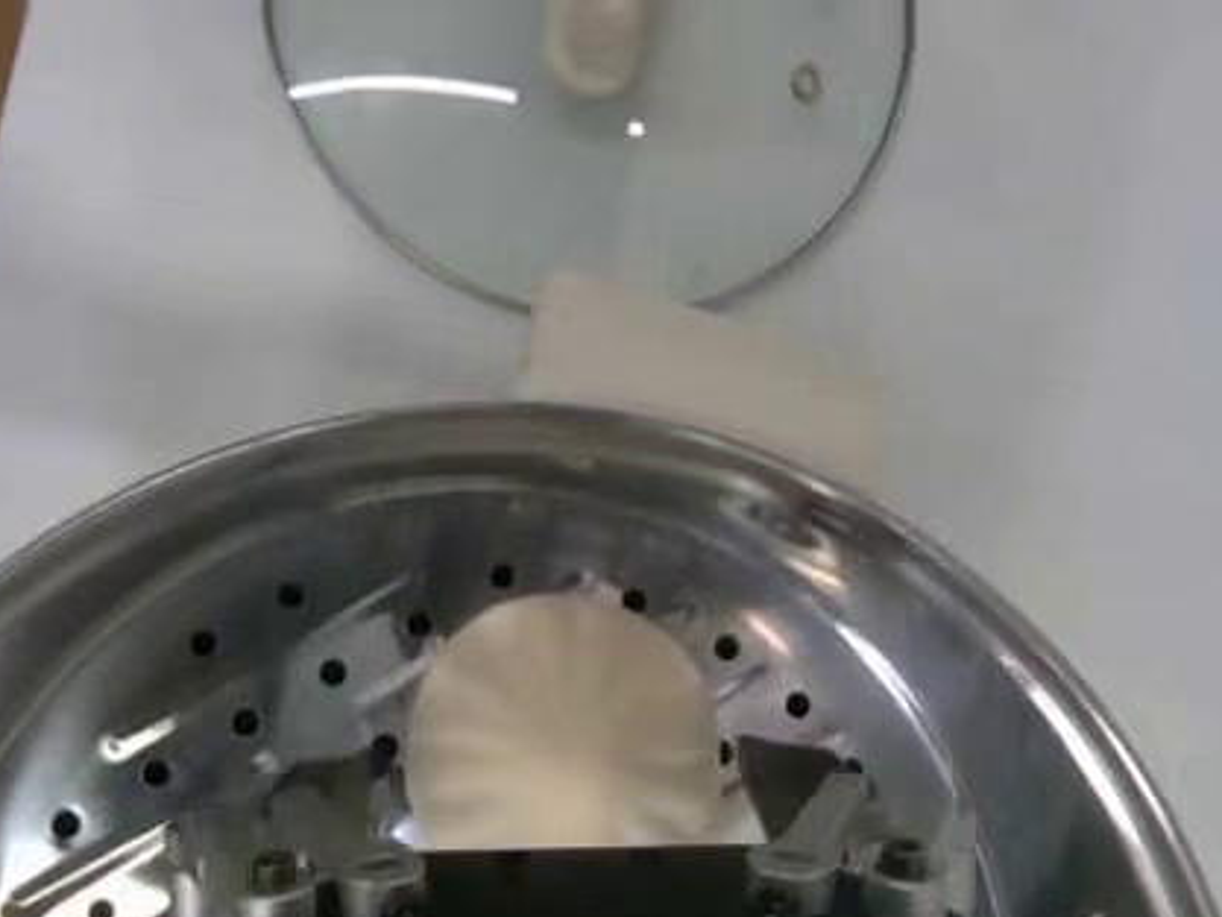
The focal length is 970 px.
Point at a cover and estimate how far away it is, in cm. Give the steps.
Pixel: (476, 121)
Edge pixels: (315, 155), (880, 155)
Span in pixels = 880 - 315 = 565 px
Physical span ~ 24.7 cm
Depth = focal length * physical span / span in pixels = 970 * 24.7 / 565 = 42.4 cm
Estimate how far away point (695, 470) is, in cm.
18.9
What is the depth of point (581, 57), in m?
0.375
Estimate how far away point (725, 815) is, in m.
0.231
